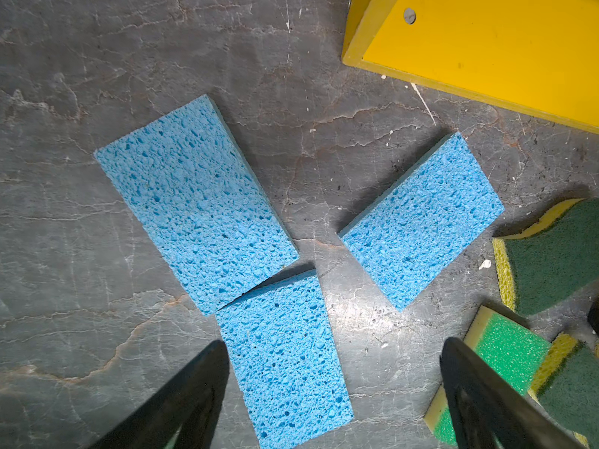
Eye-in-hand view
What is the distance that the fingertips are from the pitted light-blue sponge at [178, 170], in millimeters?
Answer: 143 mm
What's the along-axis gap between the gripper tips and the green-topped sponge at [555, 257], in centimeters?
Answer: 11.3 cm
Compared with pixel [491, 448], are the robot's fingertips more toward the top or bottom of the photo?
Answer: top
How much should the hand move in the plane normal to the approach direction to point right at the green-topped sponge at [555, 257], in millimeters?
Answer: right by 187 mm; down by 40 mm
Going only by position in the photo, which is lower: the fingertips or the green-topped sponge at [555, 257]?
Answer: the fingertips
